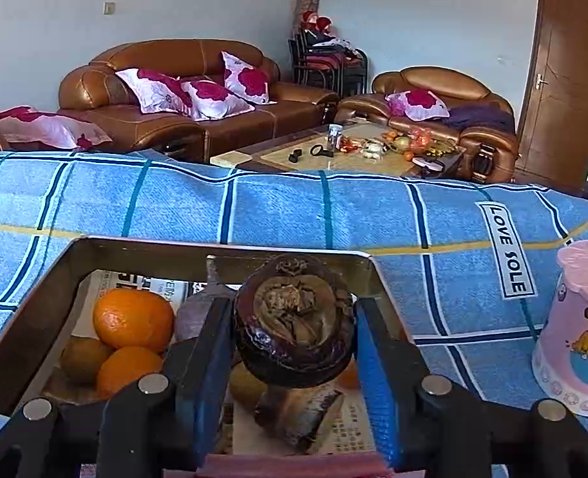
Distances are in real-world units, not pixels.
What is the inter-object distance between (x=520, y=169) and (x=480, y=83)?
1.039 metres

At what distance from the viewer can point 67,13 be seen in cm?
189.9

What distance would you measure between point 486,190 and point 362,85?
12.797 feet

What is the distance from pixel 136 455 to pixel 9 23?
2551 mm

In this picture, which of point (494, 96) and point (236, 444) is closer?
point (236, 444)

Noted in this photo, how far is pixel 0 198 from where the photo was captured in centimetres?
28.1

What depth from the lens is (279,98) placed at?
3.151 metres

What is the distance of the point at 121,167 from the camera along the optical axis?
0.317 metres

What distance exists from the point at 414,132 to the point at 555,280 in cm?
202.0

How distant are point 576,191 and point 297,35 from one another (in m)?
3.292

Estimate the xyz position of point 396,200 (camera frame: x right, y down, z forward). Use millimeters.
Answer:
(86, -32, 325)

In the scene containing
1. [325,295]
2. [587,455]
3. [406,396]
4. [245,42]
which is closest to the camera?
[587,455]

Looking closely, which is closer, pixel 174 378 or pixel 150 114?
pixel 174 378

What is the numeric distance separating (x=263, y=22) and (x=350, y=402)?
4.018m

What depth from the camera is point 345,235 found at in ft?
1.006

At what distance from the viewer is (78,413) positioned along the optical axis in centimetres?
7.1

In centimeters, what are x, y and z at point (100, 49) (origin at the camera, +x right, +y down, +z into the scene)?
(-131.2, -125.1, 222.2)

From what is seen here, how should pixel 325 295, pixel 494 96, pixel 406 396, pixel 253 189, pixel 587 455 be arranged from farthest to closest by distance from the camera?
pixel 494 96 > pixel 253 189 > pixel 325 295 > pixel 406 396 > pixel 587 455

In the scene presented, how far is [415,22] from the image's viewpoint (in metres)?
3.521

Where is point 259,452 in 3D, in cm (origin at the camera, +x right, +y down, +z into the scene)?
(-1.6, 10.2, 16.9)

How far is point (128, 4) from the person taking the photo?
224.6 centimetres

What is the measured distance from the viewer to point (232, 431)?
0.585 feet

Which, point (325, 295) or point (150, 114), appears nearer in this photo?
point (325, 295)
